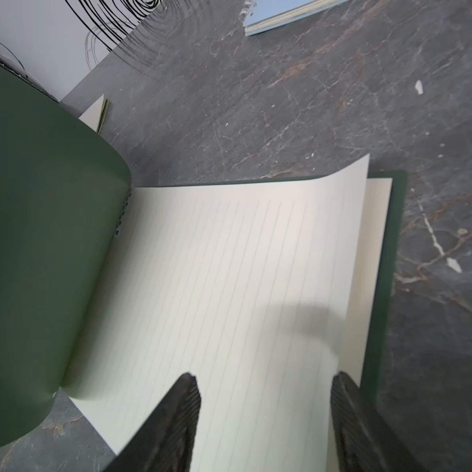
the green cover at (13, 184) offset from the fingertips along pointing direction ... 8.7 centimetres
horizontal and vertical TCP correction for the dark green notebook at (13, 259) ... 15.3 centimetres left; 0.4 centimetres up
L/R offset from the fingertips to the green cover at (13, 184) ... 14.8 centimetres left
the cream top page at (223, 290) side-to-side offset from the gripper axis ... 2.7 centimetres left
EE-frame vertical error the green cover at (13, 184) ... 4.4 centimetres up
